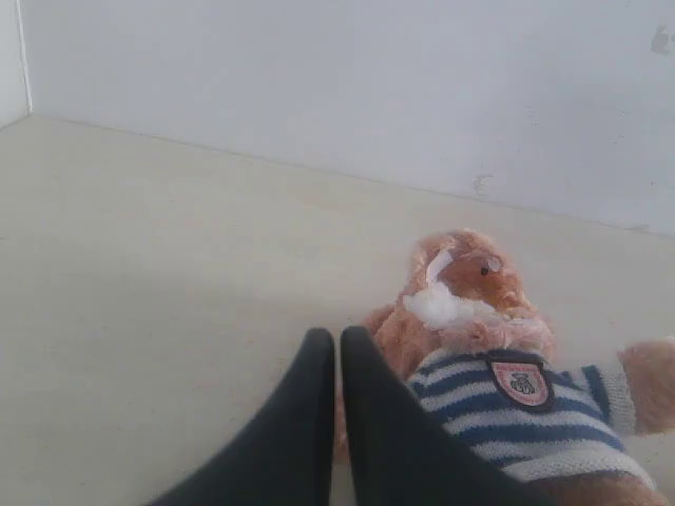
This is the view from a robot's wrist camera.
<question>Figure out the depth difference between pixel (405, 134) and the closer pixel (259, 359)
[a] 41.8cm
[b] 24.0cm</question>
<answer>b</answer>
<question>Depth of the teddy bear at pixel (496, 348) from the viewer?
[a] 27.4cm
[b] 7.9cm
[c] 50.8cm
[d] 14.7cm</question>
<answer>a</answer>
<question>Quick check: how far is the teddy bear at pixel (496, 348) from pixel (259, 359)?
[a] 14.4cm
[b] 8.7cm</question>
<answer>a</answer>
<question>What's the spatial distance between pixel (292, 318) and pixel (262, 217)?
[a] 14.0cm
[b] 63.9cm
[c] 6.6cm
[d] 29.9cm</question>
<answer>a</answer>
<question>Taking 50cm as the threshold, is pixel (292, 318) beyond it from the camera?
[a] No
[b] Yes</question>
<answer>a</answer>
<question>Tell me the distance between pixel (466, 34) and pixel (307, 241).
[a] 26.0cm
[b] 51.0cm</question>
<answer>a</answer>
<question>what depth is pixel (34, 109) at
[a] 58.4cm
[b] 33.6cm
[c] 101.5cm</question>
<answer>a</answer>
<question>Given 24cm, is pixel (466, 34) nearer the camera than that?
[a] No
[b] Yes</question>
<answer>a</answer>
